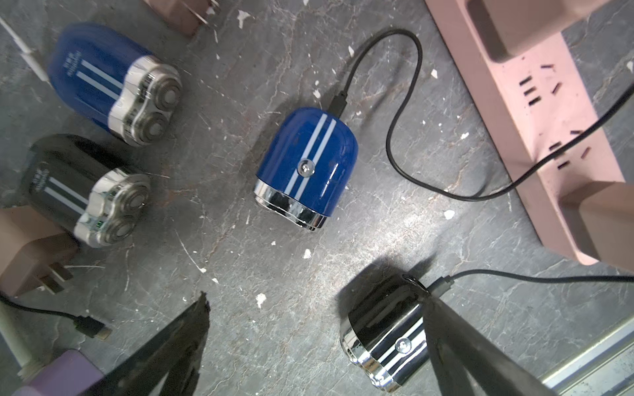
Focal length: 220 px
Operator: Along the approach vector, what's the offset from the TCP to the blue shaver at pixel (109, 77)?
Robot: 8.1cm.
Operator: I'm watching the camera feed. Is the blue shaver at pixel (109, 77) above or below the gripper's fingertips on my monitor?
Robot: Above.
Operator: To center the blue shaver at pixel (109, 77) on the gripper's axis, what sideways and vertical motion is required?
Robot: 12.1cm to the left, then 8.4cm up.
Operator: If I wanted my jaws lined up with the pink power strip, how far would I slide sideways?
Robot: 12.8cm to the right.
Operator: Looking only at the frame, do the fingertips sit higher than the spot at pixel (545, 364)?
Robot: Yes.
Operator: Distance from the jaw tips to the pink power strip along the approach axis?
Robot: 7.9cm.
